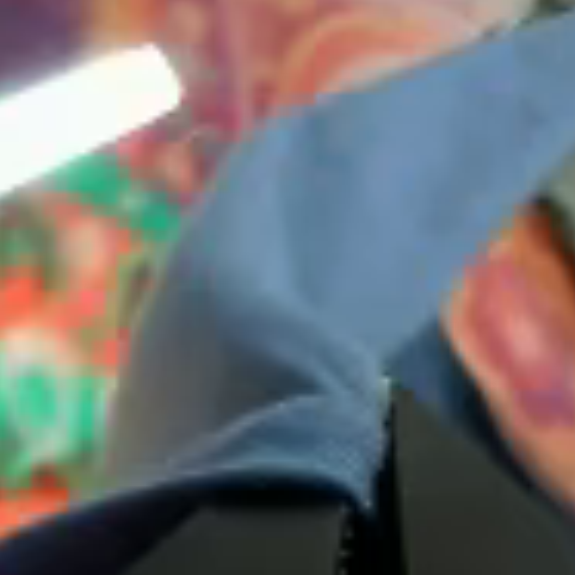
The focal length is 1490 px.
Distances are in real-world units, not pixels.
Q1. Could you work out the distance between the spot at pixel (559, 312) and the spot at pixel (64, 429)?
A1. 492 mm

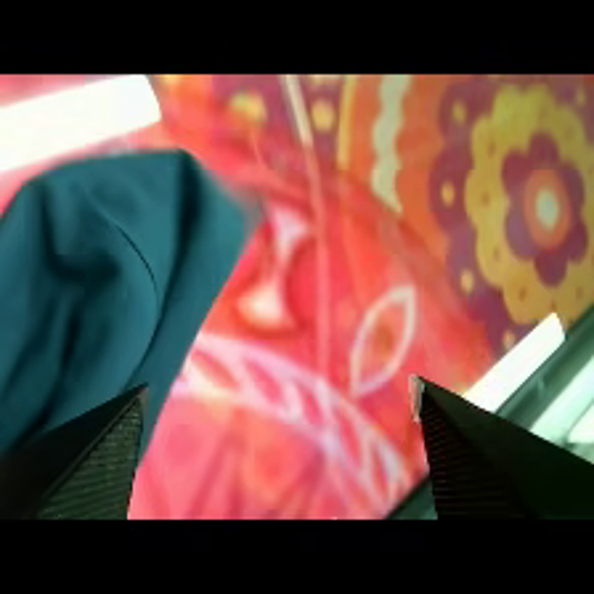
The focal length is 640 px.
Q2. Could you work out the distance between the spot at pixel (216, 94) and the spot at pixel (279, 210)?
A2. 86 mm

